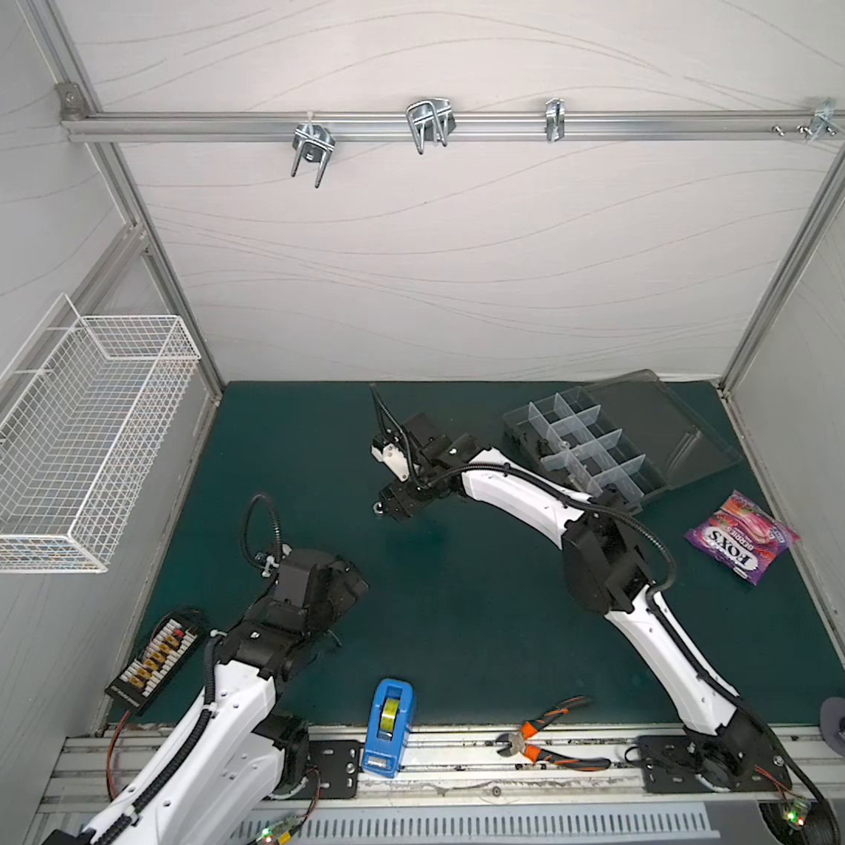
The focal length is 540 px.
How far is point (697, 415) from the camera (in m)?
1.18
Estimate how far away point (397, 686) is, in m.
0.79
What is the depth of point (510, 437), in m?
1.13
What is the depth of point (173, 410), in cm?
75.4
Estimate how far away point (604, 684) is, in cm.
83.4
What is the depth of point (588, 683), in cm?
83.4
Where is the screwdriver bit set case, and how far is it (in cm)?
(175, 632), 86.5 cm
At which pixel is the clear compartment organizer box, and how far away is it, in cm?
(633, 437), 109.9 cm
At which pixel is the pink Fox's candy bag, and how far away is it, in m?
(745, 538), 0.966 m
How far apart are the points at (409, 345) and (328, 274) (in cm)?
22.6
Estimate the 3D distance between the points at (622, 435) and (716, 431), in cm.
22.3
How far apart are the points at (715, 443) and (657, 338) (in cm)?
25.7
